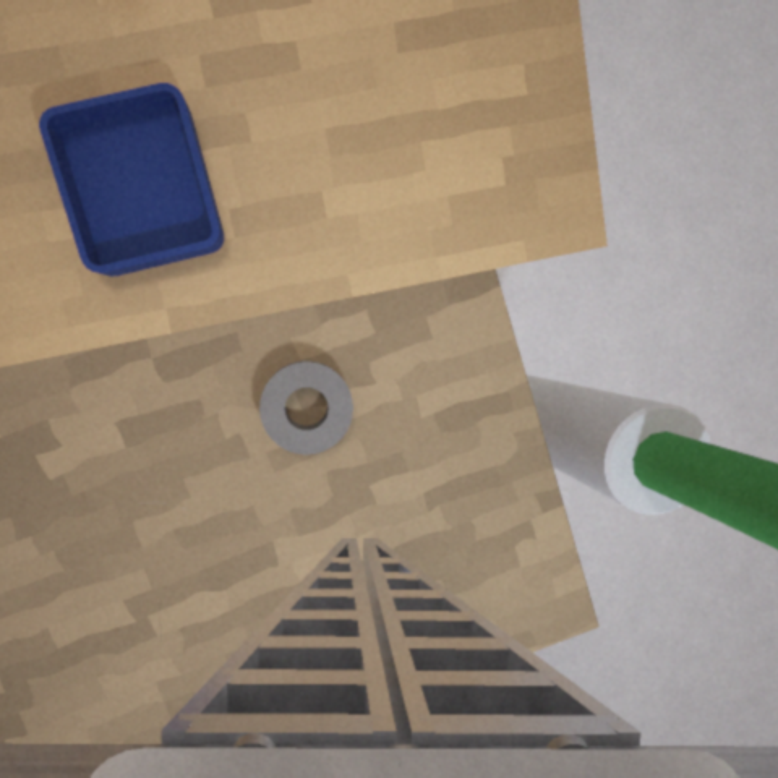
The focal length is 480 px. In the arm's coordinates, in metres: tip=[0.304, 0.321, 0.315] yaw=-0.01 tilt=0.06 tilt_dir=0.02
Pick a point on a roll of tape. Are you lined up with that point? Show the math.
Roll of tape: pixel (315, 431)
Where the gripper would land: (321, 407)
Gap right in the image ≈ -0.005 m
Gap up in the image ≈ -0.015 m
Image right, in the arm's axes = (cos(yaw), sin(yaw)) = (cos(-0.01), sin(-0.01)) = (1.000, -0.010)
Image up, in the arm's axes = (-sin(yaw), cos(yaw)) = (0.010, 1.000)
Move = gap right * image right + gap up * image up = -0.005 * (1.000, -0.010) + (-0.015) * (0.010, 1.000) = (-0.005, -0.015) m
New position = tip + move = (0.304, 0.321) + (-0.005, -0.015) = (0.299, 0.306) m
Length of the move = sqrt((-0.005)^2 + (-0.015)^2) = 0.016 m
Lined up (within 0.02 m)? 0.016 < 0.02, so yes
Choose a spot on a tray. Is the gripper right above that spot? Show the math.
Tray: pixel (132, 179)
Where the gripper would land: (321, 407)
Gap right in the image ≈ -0.136 m
Gap up in the image ≈ 0.161 m
Image right, in the arm's axes = (cos(yaw), sin(yaw)) = (cos(-0.01), sin(-0.01)) = (1.000, -0.010)
Image up, in the arm's axes = (-sin(yaw), cos(yaw)) = (0.010, 1.000)
Move = gap right * image right + gap up * image up = -0.136 * (1.000, -0.010) + 0.161 * (0.010, 1.000) = (-0.134, 0.162) m
New position = tip + move = (0.304, 0.321) + (-0.134, 0.162) = (0.170, 0.483) m
Length of the move = sqrt((-0.134)^2 + 0.162^2) = 0.210 m
Lined up (within 0.02 m)? 0.210 >= 0.02, so no
